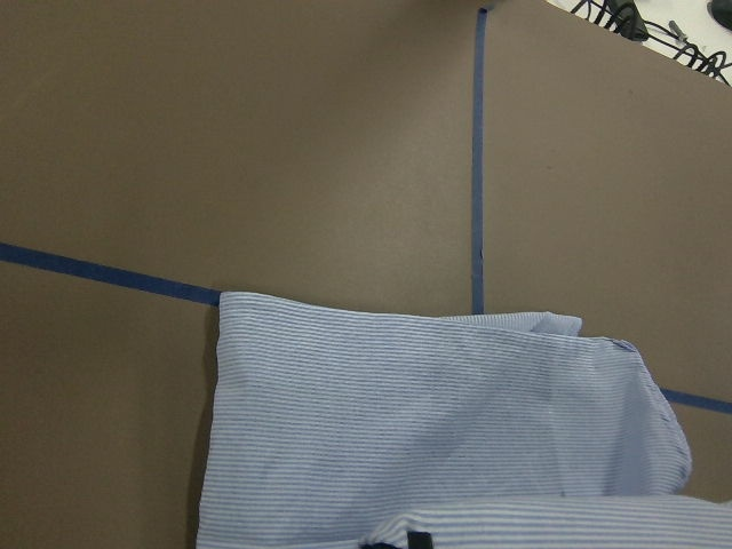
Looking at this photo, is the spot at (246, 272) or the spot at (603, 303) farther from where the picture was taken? The spot at (603, 303)
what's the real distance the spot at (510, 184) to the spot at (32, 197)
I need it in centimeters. 35 cm
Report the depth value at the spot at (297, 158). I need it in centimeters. 39 cm
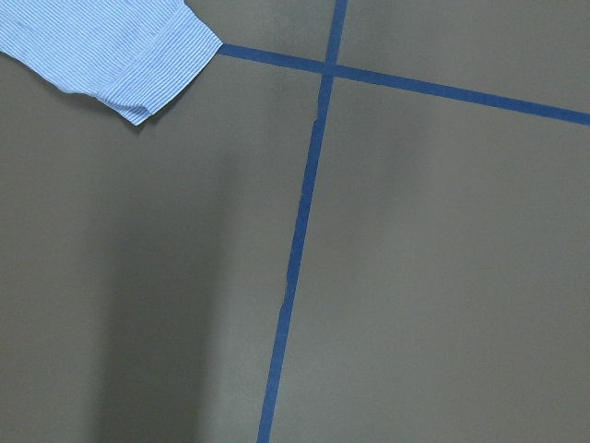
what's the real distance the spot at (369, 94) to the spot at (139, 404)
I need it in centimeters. 32 cm
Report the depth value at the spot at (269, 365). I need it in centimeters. 36 cm
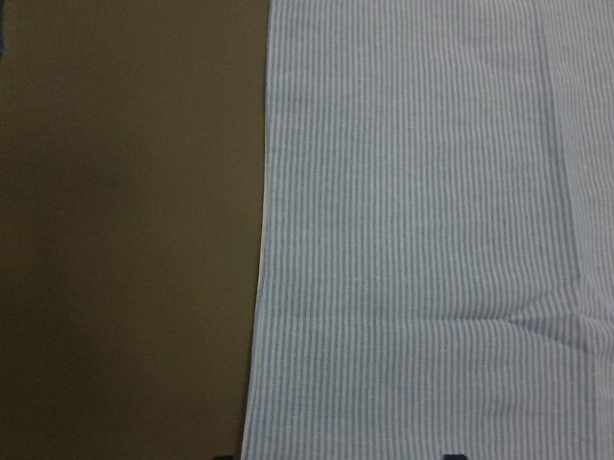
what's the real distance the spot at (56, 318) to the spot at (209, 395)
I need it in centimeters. 6 cm
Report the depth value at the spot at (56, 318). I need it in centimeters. 17 cm
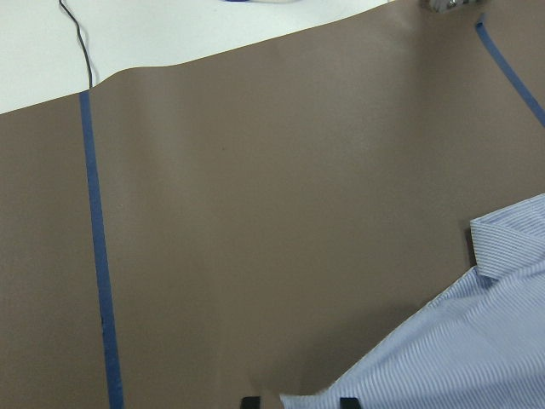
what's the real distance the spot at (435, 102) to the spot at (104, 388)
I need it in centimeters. 36 cm
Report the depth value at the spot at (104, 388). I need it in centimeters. 28 cm
